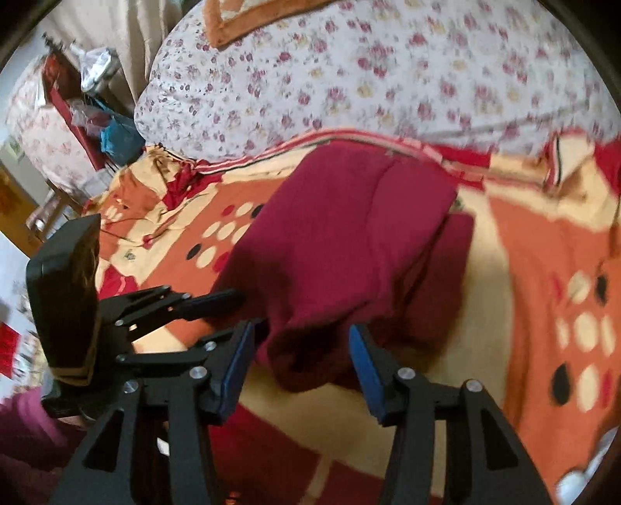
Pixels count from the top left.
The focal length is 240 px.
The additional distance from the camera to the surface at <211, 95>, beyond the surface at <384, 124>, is 15.0 centimetres.
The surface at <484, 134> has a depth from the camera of 23.7 centimetres.
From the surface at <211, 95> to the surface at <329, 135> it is 36.5 centimetres.
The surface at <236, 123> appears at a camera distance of 46.0 centimetres.
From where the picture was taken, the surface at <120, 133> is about 72.7 centimetres away.
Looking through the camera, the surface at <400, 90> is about 27.6 centimetres away.
